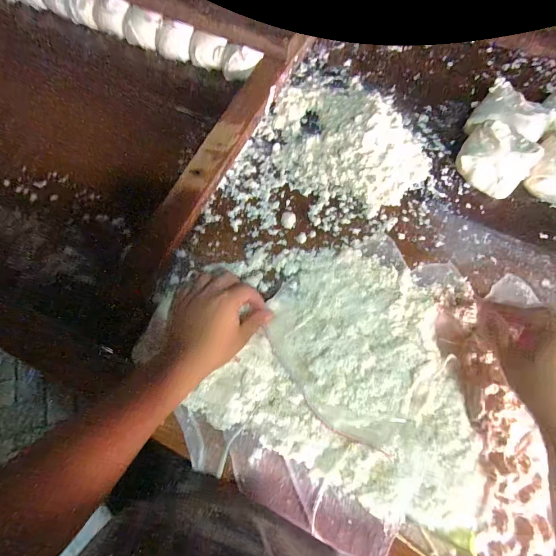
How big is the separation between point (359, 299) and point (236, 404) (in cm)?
17.5

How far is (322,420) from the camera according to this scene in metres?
0.335

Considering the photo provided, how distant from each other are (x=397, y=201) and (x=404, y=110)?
15.1 centimetres

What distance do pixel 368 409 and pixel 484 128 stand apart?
14.69 inches

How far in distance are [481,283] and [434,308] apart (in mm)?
70

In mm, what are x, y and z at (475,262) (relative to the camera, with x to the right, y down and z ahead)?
(238, -19, 411)

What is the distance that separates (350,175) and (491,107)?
0.704 feet

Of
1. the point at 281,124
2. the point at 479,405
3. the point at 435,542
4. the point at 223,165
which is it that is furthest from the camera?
the point at 281,124

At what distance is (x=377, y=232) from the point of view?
42.7 cm

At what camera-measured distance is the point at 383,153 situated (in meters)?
0.448

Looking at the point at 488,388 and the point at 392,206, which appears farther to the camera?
the point at 392,206

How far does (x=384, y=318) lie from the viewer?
0.376 m

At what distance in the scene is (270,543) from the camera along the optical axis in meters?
0.299

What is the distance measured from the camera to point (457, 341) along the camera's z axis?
14.38 inches

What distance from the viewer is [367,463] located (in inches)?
12.66

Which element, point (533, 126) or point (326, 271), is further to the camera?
point (533, 126)

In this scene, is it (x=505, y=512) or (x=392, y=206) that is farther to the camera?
(x=392, y=206)

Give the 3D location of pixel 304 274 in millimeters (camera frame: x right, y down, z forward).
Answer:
(32, -4, 405)

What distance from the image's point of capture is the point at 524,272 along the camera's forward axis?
1.335 feet

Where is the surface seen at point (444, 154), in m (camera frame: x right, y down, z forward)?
(0.227, -0.168, 0.466)

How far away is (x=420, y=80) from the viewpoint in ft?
1.682

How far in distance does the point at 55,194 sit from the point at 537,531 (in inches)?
25.46

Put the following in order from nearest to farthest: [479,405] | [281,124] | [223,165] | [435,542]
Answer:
[435,542]
[479,405]
[223,165]
[281,124]
